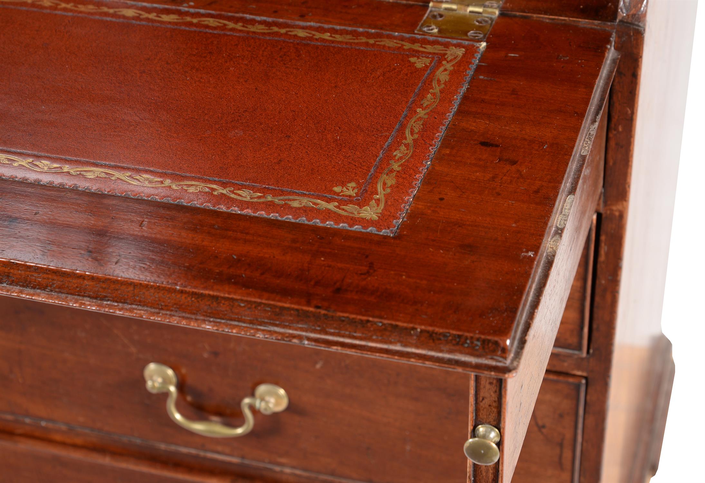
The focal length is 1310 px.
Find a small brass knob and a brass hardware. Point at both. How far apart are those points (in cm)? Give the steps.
Small brass knob: pixel (483, 446), depth ≈ 90.2 cm
Brass hardware: pixel (213, 429), depth ≈ 109.3 cm
Gap in the image plane ≈ 20.7 cm
Depth gap = 109.3 - 90.2 = 19.1 cm
Total distance = √(gap in the image plane² + depth gap²) = √(20.7² + 19.1²) = 28.2 cm
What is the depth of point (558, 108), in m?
0.985
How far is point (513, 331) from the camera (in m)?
0.820
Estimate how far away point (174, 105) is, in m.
1.011
